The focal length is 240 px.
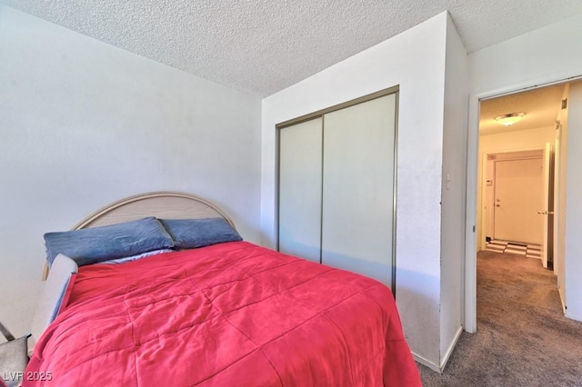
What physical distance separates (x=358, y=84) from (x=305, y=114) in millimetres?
724

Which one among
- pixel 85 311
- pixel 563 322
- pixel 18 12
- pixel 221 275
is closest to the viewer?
pixel 85 311

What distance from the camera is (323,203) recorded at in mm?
2613

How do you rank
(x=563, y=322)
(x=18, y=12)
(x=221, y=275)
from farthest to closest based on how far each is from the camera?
(x=563, y=322) → (x=18, y=12) → (x=221, y=275)

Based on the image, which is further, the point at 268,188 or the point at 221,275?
the point at 268,188

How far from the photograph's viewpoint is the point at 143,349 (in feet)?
2.66

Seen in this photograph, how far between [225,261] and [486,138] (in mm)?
5883

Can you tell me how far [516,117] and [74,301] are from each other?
210 inches

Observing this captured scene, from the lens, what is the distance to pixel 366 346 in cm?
103

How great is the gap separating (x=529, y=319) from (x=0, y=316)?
4430 mm

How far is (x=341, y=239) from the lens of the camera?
242 centimetres

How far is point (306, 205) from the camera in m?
2.82

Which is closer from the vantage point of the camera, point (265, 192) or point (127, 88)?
point (127, 88)

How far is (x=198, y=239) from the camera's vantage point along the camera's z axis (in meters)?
2.21

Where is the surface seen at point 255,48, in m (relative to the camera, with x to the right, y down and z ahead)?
(-0.33, -1.33, 2.19)

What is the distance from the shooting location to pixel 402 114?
190 centimetres

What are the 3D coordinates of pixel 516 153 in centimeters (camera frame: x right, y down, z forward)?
(504, -88, 533)

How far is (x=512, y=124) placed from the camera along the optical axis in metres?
4.16

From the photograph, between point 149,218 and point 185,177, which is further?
point 185,177

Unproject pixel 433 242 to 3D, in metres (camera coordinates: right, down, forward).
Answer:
(1.03, 0.35, 1.72)

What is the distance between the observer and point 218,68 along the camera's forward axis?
2543mm

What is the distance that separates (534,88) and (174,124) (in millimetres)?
3238

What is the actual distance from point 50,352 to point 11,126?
1802 mm
